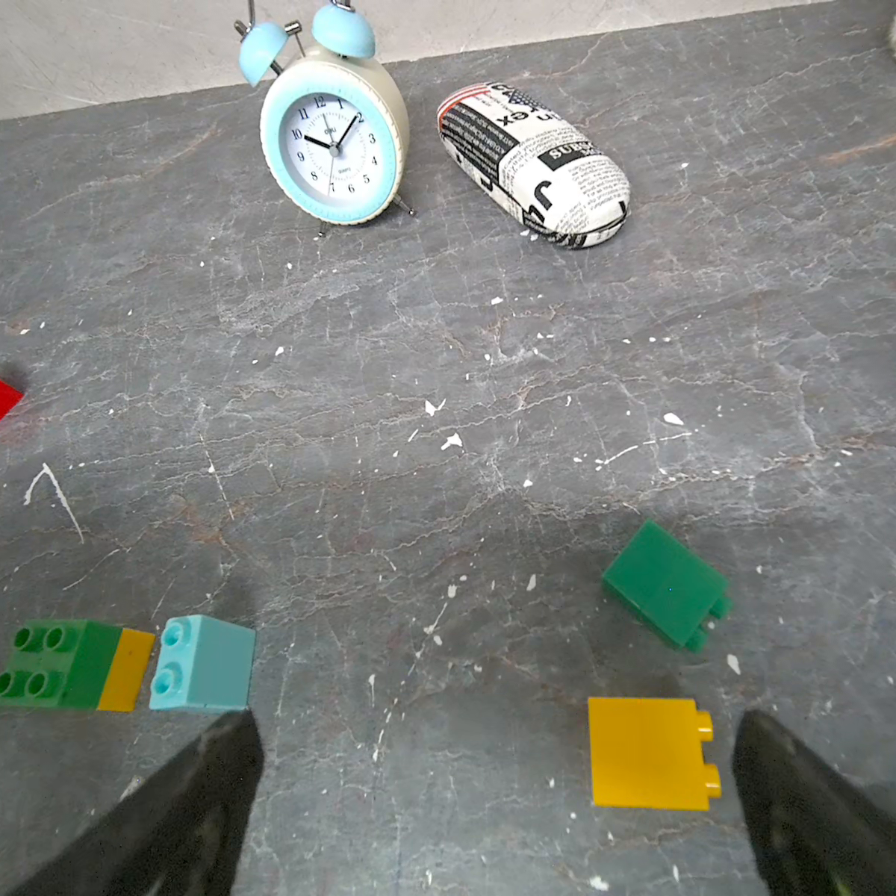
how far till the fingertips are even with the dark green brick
9.6 cm.
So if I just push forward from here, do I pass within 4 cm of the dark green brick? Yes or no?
No.
